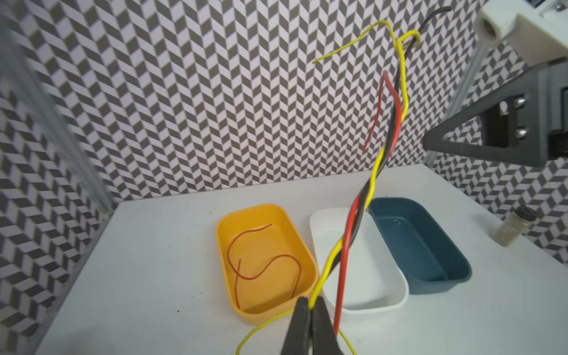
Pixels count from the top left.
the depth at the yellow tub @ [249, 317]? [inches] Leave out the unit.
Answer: 12.8
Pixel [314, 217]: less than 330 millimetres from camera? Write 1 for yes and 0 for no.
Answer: 0
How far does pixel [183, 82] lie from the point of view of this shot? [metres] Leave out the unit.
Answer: 0.463
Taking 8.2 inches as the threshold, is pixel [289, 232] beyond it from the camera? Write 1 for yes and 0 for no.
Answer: 1
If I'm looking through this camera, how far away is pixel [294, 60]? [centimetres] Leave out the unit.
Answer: 50.9
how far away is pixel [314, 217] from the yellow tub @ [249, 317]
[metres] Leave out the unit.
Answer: 0.289
